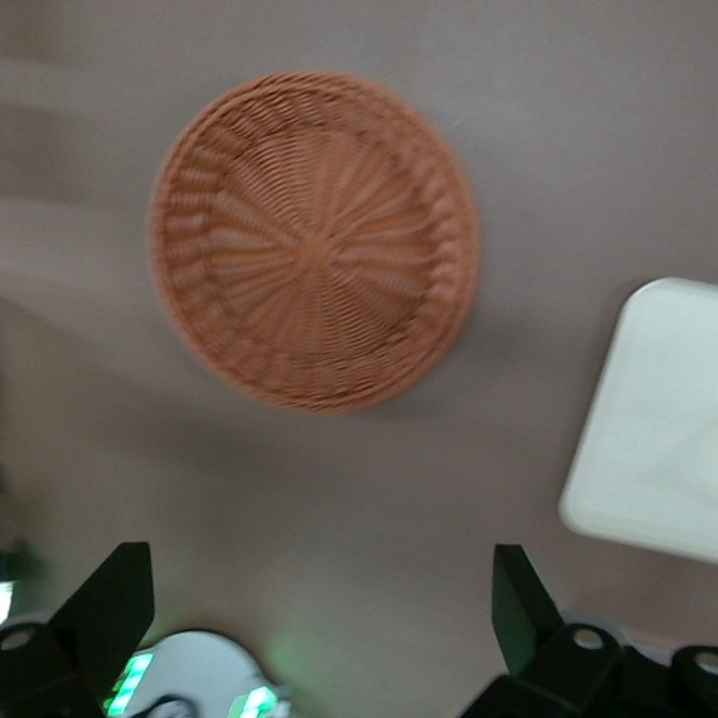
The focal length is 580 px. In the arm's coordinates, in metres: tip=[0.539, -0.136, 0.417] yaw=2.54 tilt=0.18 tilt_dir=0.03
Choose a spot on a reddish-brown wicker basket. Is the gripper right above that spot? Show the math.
Reddish-brown wicker basket: at (314, 240)
Where the gripper would land: (415, 309)
Error right in the picture ≈ -0.095 m
Error up in the picture ≈ 0.064 m
Picture right, in the arm's axes = (cos(yaw), sin(yaw)) = (cos(2.54), sin(2.54)) = (-0.824, 0.566)
Picture up, in the arm's axes = (-sin(yaw), cos(yaw)) = (-0.566, -0.824)
Move = error right × picture right + error up × picture up = -0.095 × (-0.824, 0.566) + 0.064 × (-0.566, -0.824) = (0.042, -0.107) m
New position = tip + move = (0.539, -0.136) + (0.042, -0.107) = (0.581, -0.243) m
Length of the move = √(0.042² + (-0.107)²) = 0.115 m
Lined up (within 0.02 m)? 0.115 ≥ 0.02, so no
